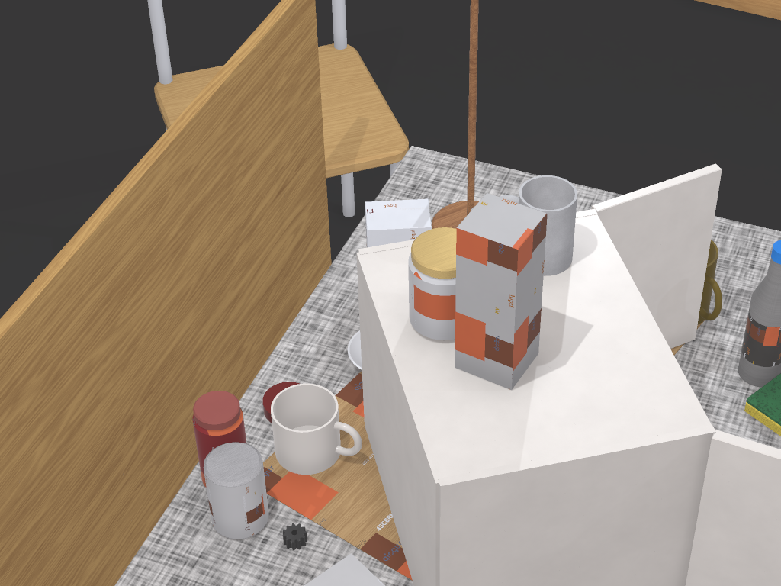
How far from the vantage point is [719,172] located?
6.511 ft

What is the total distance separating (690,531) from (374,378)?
431 mm

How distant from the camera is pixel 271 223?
2.52 meters

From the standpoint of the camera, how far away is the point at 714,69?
12.995 feet

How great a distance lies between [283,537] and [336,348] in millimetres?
363

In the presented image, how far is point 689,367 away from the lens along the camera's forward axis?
215.2cm

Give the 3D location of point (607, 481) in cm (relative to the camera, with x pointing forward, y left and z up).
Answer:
(165.0, -23.6, -20.5)

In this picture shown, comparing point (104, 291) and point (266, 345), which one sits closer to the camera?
point (104, 291)

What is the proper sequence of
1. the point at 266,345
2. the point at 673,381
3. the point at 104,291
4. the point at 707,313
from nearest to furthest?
the point at 673,381, the point at 104,291, the point at 707,313, the point at 266,345

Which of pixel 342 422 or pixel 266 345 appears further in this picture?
pixel 266 345

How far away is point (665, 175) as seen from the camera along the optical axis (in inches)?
142.95

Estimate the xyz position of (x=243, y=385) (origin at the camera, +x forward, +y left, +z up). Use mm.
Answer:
(2579, 250, -158)

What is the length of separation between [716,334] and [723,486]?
0.56 meters

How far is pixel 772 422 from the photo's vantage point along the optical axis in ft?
6.72

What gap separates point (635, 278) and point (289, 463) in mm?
526

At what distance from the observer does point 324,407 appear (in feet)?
6.70

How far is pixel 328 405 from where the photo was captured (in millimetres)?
2033
